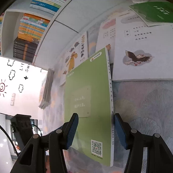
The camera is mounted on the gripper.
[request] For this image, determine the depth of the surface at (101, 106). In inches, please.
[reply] 5.2
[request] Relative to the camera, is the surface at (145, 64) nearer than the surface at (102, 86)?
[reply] Yes.
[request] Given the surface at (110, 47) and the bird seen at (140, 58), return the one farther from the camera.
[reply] surface at (110, 47)
